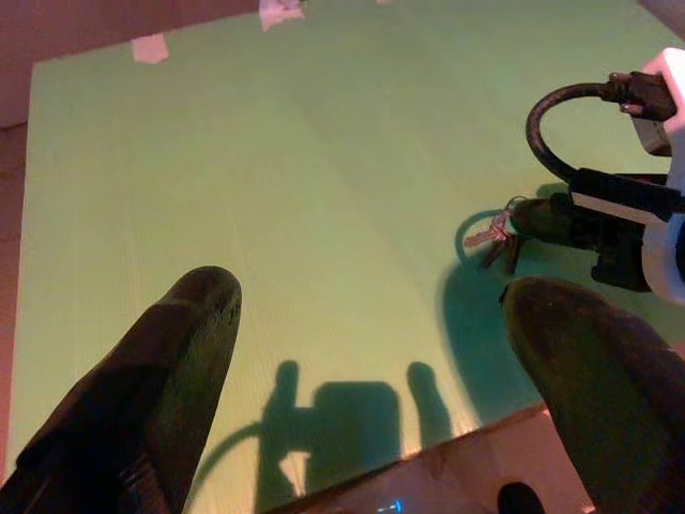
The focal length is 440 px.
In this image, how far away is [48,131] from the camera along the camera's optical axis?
380mm

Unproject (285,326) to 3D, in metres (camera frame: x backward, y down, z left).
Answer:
(-0.280, 0.042, 0.040)

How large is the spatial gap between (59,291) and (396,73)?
0.335m

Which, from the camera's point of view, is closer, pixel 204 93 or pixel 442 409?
pixel 442 409

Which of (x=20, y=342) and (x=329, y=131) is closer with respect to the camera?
(x=20, y=342)

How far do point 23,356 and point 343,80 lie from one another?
0.333m

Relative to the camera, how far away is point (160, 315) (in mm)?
74

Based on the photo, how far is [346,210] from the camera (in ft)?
1.067

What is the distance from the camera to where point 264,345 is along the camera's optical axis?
0.274 meters

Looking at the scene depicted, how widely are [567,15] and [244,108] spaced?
1.181ft

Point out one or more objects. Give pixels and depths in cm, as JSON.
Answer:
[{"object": "keys", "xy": [495, 239], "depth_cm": 30.3}]

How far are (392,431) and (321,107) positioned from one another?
0.275 metres

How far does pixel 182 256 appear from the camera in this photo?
308 millimetres

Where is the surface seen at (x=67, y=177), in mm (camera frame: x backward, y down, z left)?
(-351, -69, 229)

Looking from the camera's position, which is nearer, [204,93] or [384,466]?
[384,466]

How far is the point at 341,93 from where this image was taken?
1.290ft

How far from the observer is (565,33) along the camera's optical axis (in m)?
0.440

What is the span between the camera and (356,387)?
260mm
